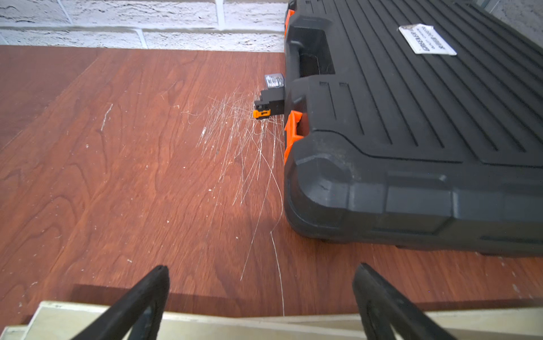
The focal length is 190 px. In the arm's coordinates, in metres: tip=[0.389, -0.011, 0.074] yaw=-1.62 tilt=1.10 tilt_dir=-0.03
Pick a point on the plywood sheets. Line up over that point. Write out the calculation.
Plywood sheets: at (205, 327)
Going straight down, the gripper lands at: (265, 290)
Error right in the image ≈ -0.042 m
Error up in the image ≈ -0.022 m
Image right, in the arm's axes = (cos(yaw), sin(yaw)) = (cos(-1.62), sin(-1.62)) = (-0.049, -0.999)
Image up, in the arm's axes = (-sin(yaw), cos(yaw)) = (0.999, -0.049)
Move = error right * image right + error up * image up = -0.042 * (-0.049, -0.999) + (-0.022) * (0.999, -0.049) = (-0.020, 0.043) m
New position = tip + move = (0.389, -0.011) + (-0.020, 0.043) = (0.369, 0.032) m
Distance to move = sqrt((-0.020)^2 + 0.043^2) = 0.047 m
Lined up to begin with (within 0.02 m)? 0.047 >= 0.02, so no
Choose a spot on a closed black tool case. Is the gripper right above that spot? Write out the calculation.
Closed black tool case: at (411, 118)
Going straight down, the gripper lands at: (265, 290)
Error right in the image ≈ 0.107 m
Error up in the image ≈ 0.093 m
Image right, in the arm's axes = (cos(yaw), sin(yaw)) = (cos(-1.62), sin(-1.62)) = (-0.049, -0.999)
Image up, in the arm's axes = (-sin(yaw), cos(yaw)) = (0.999, -0.049)
Move = error right * image right + error up * image up = 0.107 * (-0.049, -0.999) + 0.093 * (0.999, -0.049) = (0.088, -0.111) m
New position = tip + move = (0.389, -0.011) + (0.088, -0.111) = (0.477, -0.122) m
Distance to move = sqrt(0.088^2 + (-0.111)^2) = 0.142 m
Lined up (within 0.02 m)? 0.142 >= 0.02, so no
